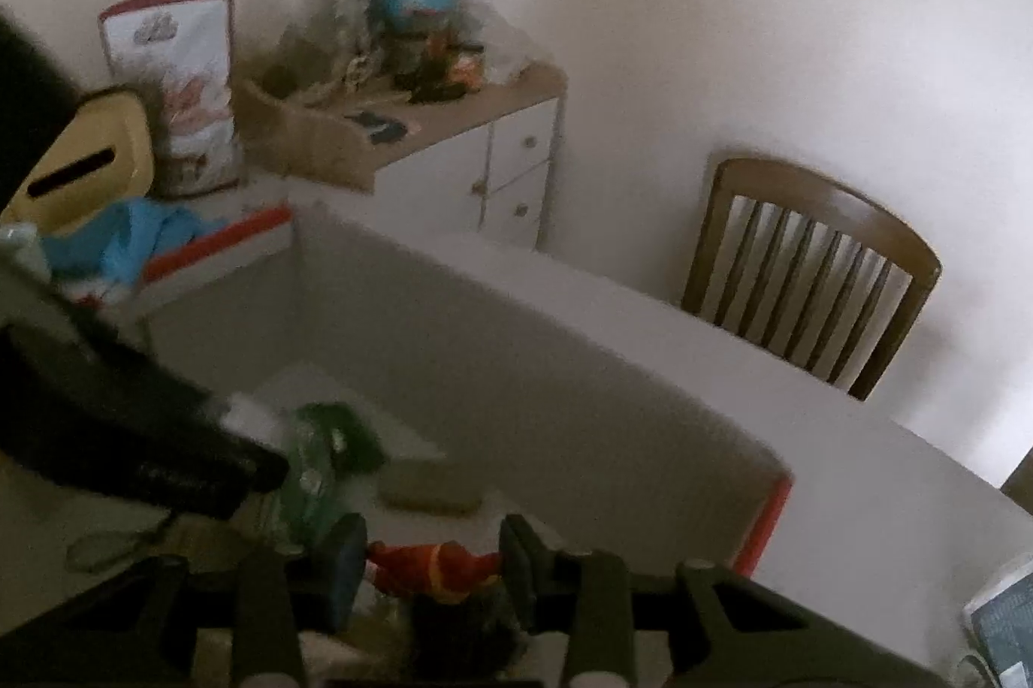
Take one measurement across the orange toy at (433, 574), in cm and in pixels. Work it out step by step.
Physical size: about 1.4 cm
Edge pixels: (433, 598), (434, 544)
Apparent size = sqrt((434 - 433)^2 + (598 - 544)^2) = 54 px
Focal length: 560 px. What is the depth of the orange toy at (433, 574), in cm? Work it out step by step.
Distance = focal length * physical size / apparent size = 560 * 1.4 / 54 = 14.5 cm
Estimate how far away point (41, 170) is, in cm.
37.8
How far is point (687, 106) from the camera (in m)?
0.828
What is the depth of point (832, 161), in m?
0.727
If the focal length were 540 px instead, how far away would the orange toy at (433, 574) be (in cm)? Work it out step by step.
Distance = focal length * physical size / apparent size = 540 * 1.4 / 54 = 14.0 cm
